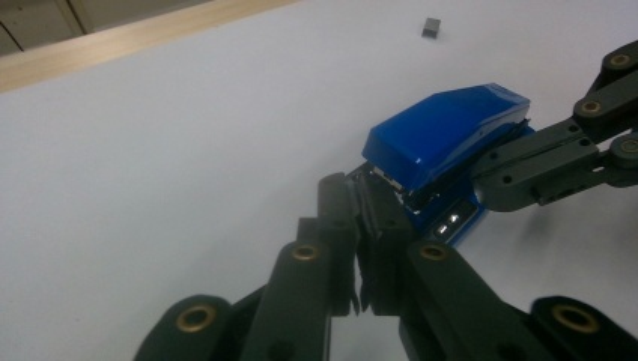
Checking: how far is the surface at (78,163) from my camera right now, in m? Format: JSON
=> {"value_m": 0.18}
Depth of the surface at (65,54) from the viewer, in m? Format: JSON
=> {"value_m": 0.28}
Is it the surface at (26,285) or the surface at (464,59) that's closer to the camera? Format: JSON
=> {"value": "surface at (26,285)"}
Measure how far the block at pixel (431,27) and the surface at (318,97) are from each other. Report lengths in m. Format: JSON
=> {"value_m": 0.14}
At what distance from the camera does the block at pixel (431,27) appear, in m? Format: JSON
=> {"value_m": 0.29}
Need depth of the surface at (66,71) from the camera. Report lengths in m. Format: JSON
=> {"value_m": 0.27}
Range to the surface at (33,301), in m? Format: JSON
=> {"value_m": 0.13}
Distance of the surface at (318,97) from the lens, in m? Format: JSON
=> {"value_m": 0.22}
